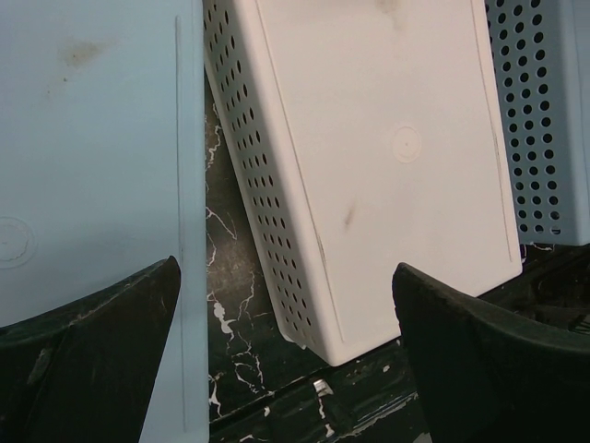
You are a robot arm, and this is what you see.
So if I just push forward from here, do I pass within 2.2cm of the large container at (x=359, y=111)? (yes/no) no
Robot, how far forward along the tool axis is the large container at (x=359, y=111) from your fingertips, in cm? 12.4
